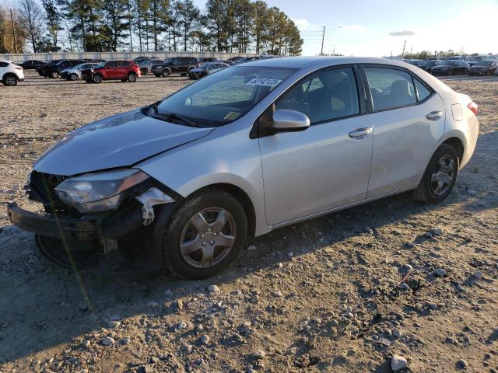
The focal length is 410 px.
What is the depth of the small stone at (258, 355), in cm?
250.6
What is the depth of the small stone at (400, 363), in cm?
241.4
